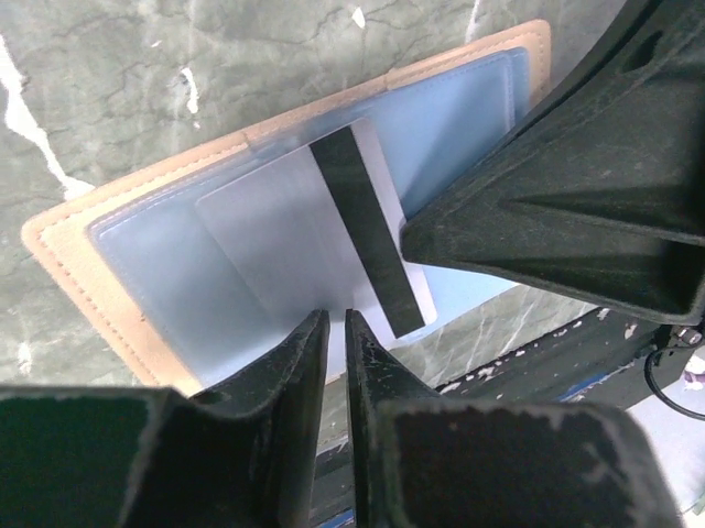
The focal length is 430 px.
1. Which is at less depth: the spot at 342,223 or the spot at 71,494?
spot at 71,494
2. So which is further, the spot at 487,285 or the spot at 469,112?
spot at 487,285
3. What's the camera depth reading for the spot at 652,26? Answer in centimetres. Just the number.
8.6
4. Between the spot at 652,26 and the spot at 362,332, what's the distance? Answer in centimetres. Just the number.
9.3
